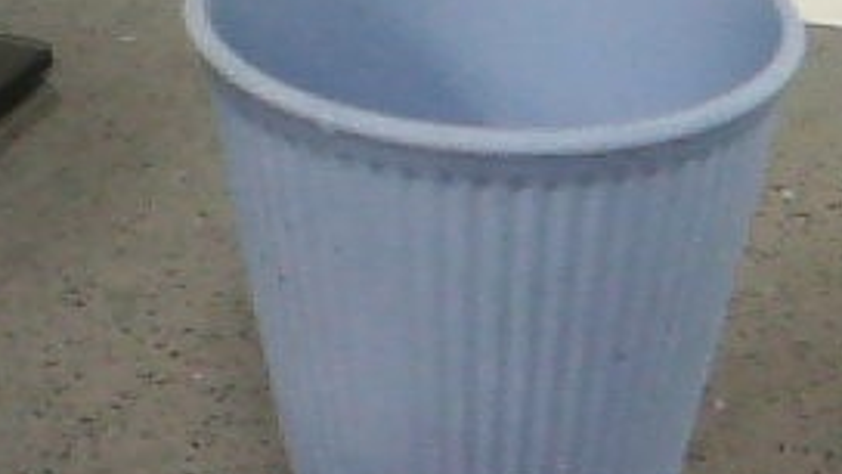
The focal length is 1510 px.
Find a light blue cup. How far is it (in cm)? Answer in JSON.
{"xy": [493, 103], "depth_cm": 24.9}
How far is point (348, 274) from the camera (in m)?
0.189
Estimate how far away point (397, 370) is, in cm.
19.5
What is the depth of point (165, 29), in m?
0.441
